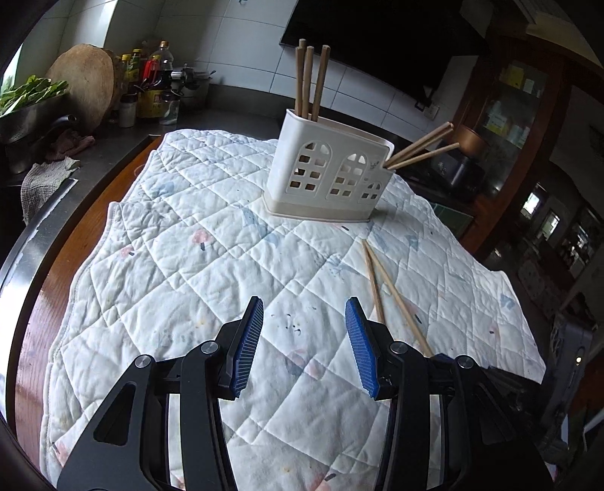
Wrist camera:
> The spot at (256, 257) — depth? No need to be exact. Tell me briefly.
The depth of the spot at (256, 257) is 26 centimeters.
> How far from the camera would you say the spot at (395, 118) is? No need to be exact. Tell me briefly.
The distance between the lens and the spot at (395, 118) is 115 centimeters.
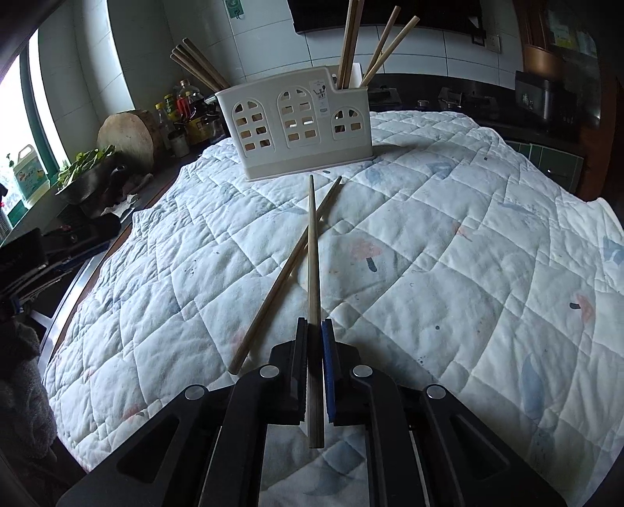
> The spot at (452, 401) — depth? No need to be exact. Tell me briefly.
The depth of the spot at (452, 401) is 6 centimeters.
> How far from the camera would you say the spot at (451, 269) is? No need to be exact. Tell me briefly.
The distance between the lens and the spot at (451, 269) is 16 centimeters.
